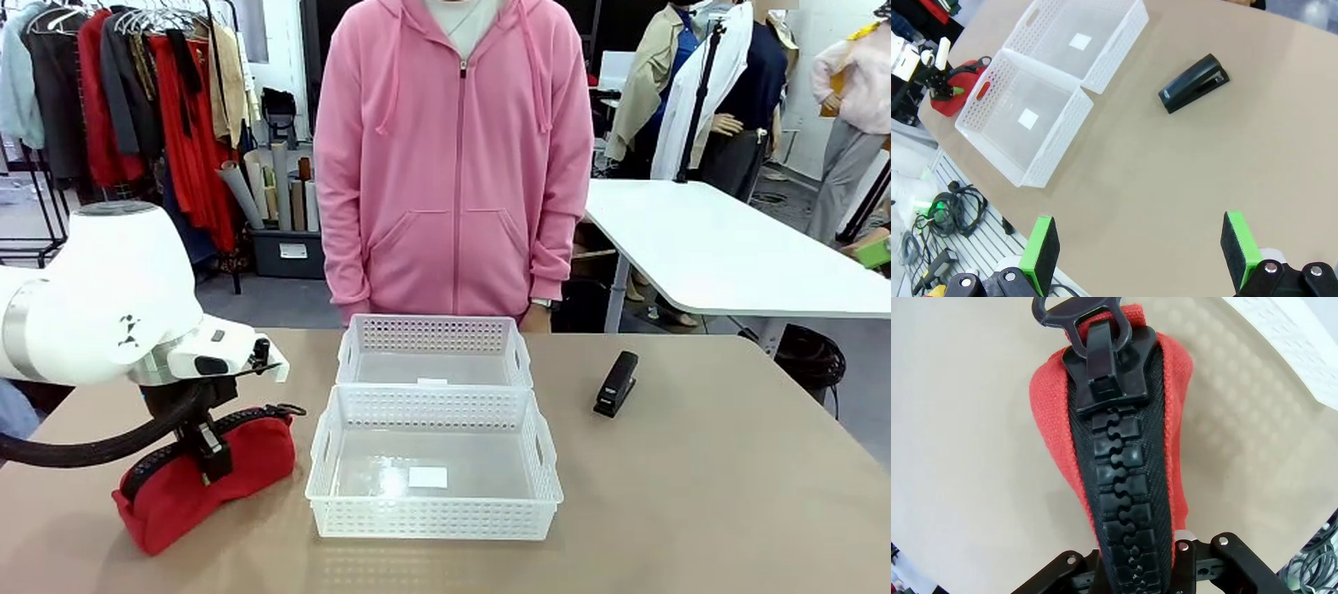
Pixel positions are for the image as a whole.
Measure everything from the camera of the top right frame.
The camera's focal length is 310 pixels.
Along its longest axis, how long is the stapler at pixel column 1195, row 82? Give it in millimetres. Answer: close to 113 mm
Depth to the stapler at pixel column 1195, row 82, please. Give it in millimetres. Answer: It's 479 mm away.
